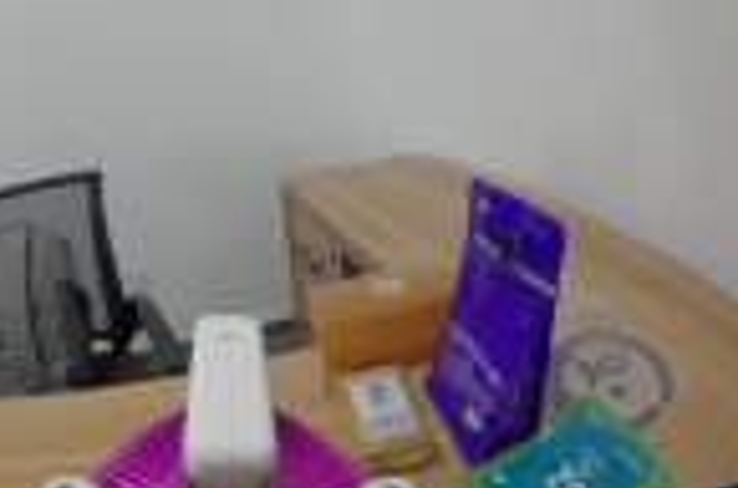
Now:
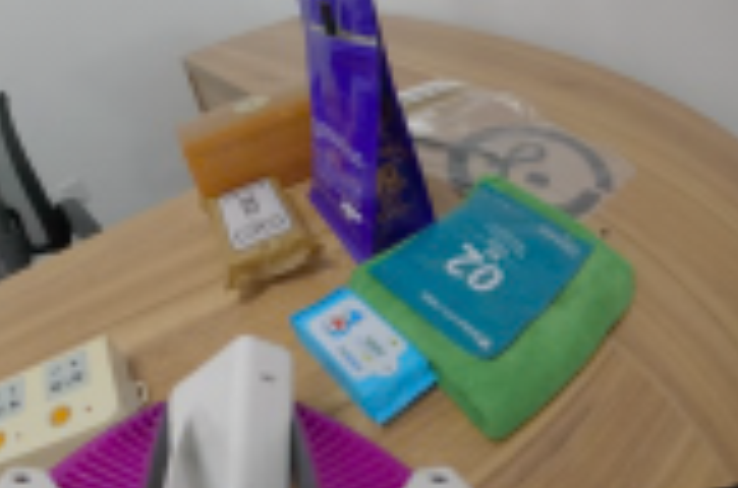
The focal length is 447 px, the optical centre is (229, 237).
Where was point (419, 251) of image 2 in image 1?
[526, 466]
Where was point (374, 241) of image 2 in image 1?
[486, 450]
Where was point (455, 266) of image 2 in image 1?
[553, 484]
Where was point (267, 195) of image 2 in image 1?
[394, 387]
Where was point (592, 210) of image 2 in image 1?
[655, 424]
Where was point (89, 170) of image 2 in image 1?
[157, 261]
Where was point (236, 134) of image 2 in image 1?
[373, 317]
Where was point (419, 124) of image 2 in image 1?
hidden
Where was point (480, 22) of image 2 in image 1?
[574, 200]
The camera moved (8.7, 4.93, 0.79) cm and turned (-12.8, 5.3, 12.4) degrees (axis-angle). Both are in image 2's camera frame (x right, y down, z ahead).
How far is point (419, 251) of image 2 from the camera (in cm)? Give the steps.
Match in image 1: (526, 466)
Lens distortion: too large to triangulate
Depth ≈ 25.2 cm
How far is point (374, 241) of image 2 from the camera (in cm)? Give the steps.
Match in image 1: (486, 450)
Lens distortion: too large to triangulate
Depth ≈ 28.5 cm
